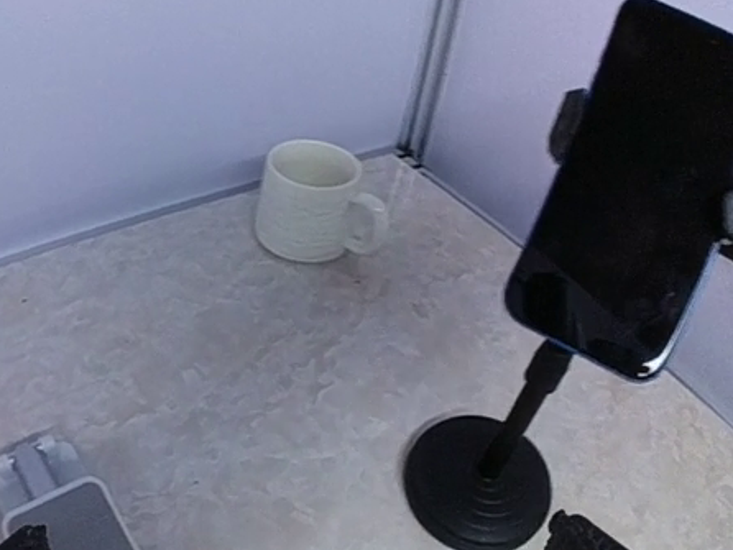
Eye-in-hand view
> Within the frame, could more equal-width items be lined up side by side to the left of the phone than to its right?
yes
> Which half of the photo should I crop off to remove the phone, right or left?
right
